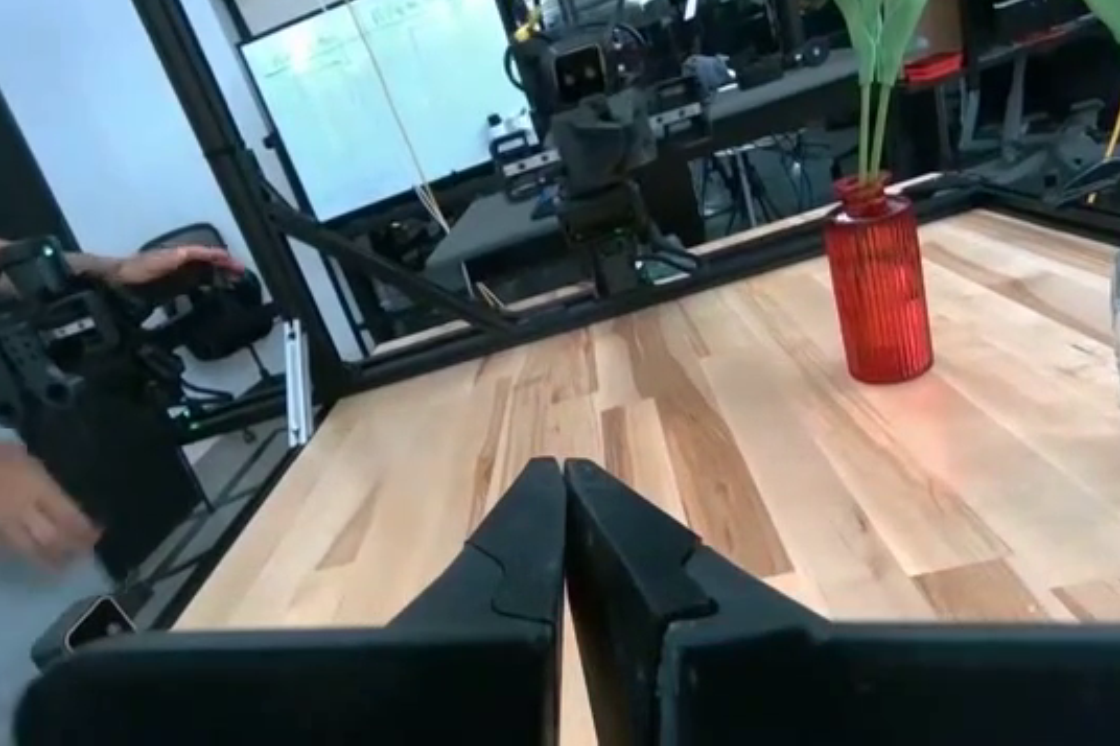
* **the red vase maximum length (inches):** 5
* **the red vase z distance from camera (inches):** 17
